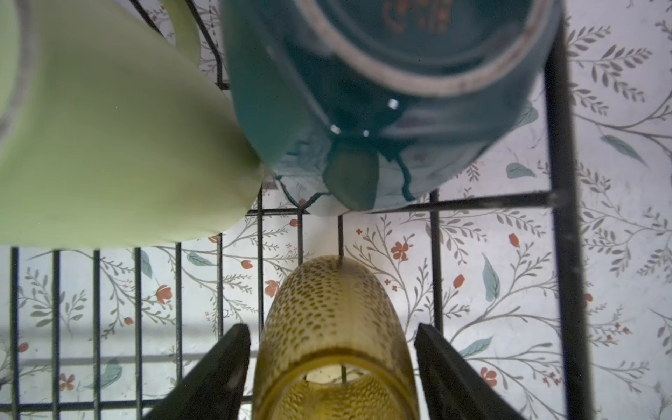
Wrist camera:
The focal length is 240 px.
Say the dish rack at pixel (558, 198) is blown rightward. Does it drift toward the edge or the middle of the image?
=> The edge.
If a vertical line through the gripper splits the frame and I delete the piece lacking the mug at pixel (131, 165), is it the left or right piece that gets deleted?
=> Right.
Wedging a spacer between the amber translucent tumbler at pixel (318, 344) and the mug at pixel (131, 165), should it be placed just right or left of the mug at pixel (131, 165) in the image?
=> Right.
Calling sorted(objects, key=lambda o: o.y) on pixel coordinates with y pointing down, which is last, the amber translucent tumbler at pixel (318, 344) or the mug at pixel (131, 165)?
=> The amber translucent tumbler.
